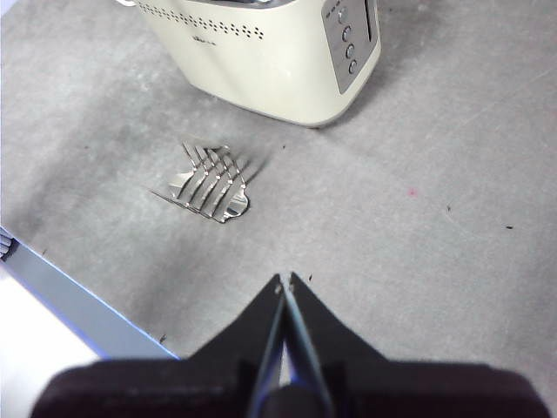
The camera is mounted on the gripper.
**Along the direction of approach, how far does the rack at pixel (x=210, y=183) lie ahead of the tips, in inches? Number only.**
13.5

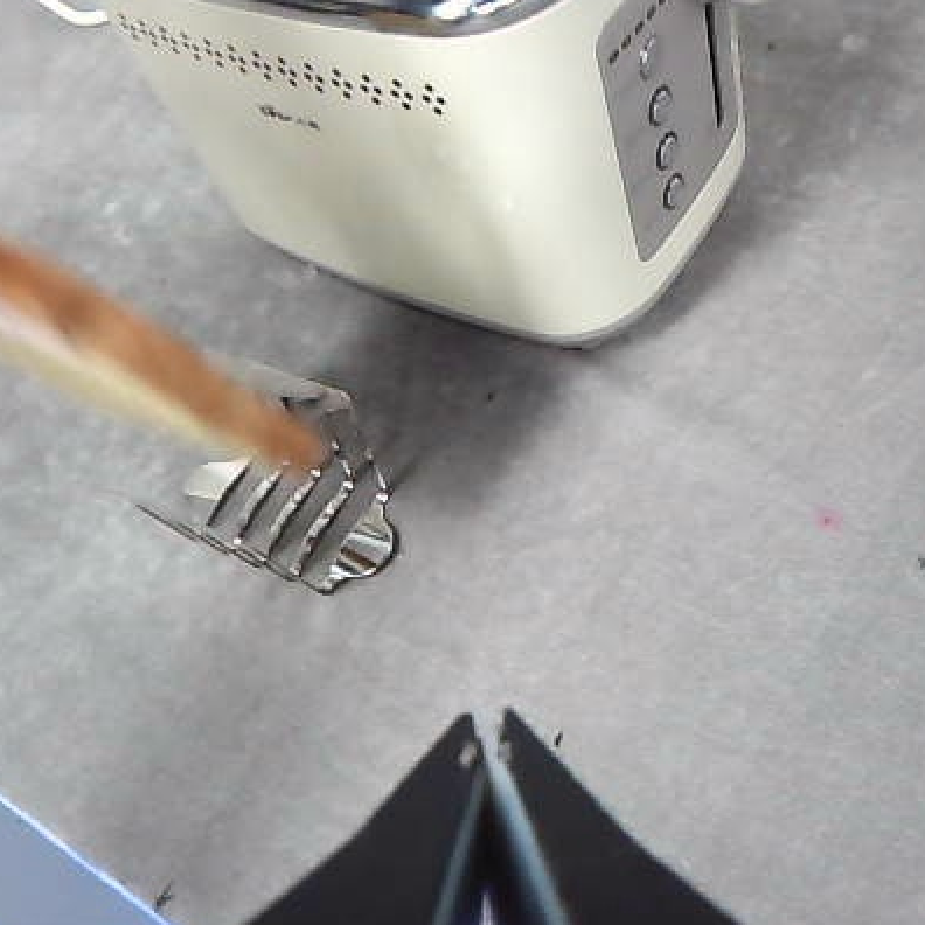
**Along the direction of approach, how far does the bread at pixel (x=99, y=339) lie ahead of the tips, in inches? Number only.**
6.1

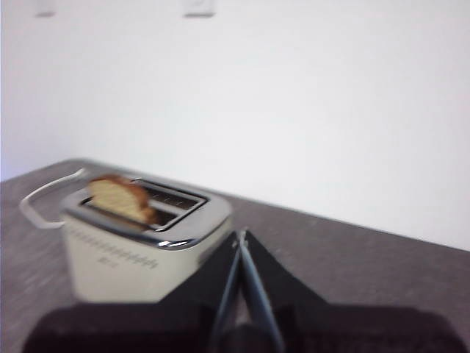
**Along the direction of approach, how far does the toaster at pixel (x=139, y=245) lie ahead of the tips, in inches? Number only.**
10.0

